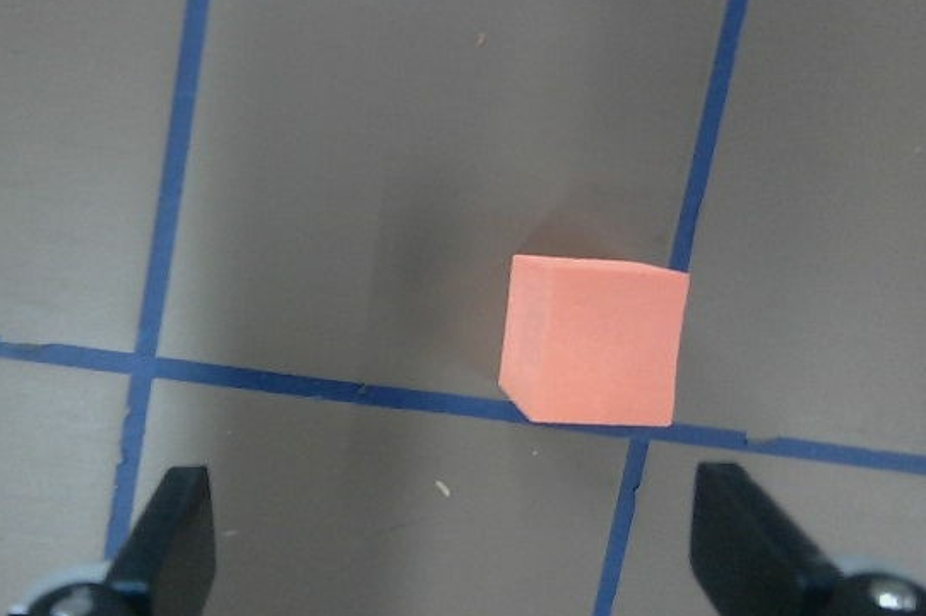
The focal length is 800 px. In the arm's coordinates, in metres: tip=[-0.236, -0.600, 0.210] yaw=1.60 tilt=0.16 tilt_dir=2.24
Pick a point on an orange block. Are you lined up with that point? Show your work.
Orange block: at (593, 329)
Going straight down, the gripper lands at: (368, 324)
Offset right in the picture ≈ 0.085 m
Offset up in the picture ≈ 0.006 m
Picture right, in the arm's axes = (cos(yaw), sin(yaw)) = (cos(1.60), sin(1.60)) = (-0.029, 1.000)
Picture up, in the arm's axes = (-sin(yaw), cos(yaw)) = (-1.000, -0.029)
Move = offset right × picture right + offset up × picture up = 0.085 × (-0.029, 1.000) + 0.006 × (-1.000, -0.029) = (-0.008, 0.085) m
Goal = tip + move = (-0.236, -0.600) + (-0.008, 0.085) = (-0.244, -0.515) m
Length of the move = √((-0.008)² + 0.085²) = 0.085 m
Lined up (within 0.02 m)? 0.085 ≥ 0.02, so no
